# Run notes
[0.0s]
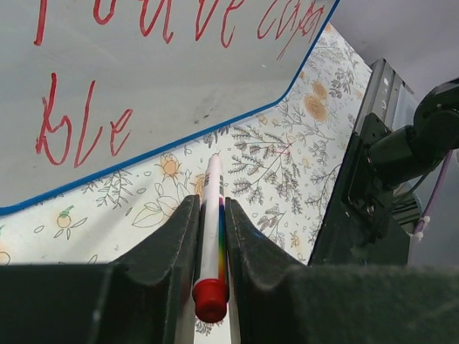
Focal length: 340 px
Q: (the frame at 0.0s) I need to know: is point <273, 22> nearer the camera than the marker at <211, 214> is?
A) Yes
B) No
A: B)
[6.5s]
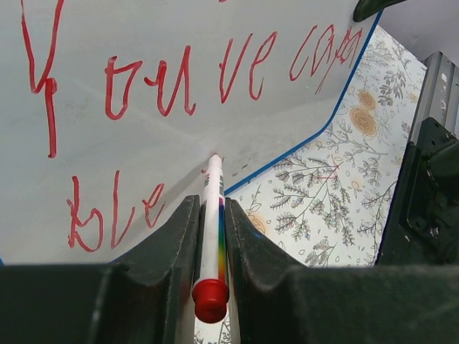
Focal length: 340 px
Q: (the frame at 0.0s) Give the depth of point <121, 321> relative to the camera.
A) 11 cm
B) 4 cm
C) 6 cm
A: B)
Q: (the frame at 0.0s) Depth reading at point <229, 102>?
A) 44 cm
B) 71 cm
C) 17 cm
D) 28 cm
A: D)
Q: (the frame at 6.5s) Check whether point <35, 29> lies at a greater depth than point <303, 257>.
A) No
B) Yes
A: A)
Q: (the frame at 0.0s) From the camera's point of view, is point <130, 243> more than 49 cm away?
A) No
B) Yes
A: A)
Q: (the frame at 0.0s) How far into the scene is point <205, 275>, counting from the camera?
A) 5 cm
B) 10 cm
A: B)
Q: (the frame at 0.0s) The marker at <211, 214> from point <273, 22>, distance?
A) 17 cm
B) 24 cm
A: A)
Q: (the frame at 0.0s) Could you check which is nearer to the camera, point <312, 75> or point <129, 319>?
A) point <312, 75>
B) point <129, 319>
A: B)
